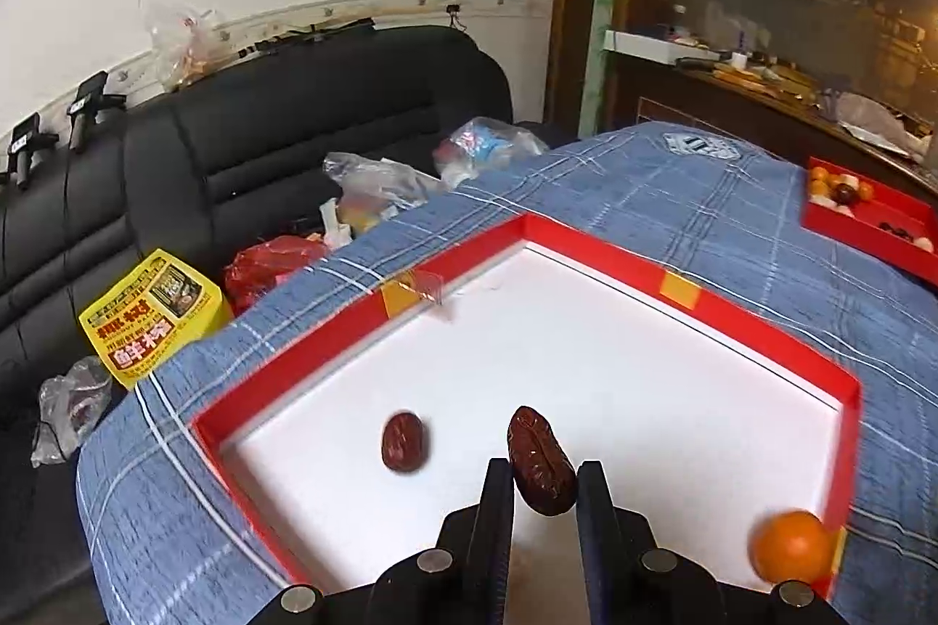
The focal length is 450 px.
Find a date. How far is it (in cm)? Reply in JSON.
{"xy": [541, 470], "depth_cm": 11.5}
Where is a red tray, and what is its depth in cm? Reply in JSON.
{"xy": [904, 207], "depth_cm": 49.4}
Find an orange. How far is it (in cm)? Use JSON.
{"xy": [792, 545], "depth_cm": 14.5}
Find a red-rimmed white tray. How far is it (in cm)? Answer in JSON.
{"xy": [715, 424], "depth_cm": 22.2}
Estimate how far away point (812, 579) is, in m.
0.142
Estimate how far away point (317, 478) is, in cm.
17.7
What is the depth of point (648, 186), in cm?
43.9
